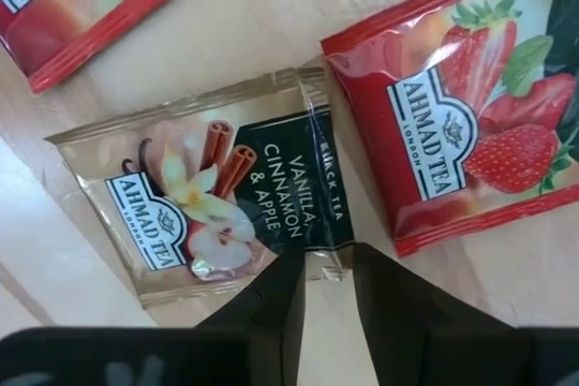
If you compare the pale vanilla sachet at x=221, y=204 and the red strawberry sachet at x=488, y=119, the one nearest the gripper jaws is the pale vanilla sachet.
